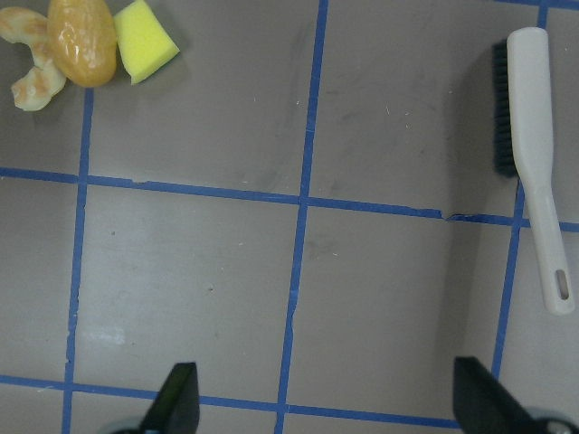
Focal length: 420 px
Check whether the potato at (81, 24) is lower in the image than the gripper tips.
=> no
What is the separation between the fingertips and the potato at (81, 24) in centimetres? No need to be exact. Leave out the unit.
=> 40
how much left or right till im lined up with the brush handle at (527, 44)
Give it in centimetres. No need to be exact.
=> 21 right
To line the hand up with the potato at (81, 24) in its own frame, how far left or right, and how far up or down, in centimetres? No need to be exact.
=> 22 left; 22 up
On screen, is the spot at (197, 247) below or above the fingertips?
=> above
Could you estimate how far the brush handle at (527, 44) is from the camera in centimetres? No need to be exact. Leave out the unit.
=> 40
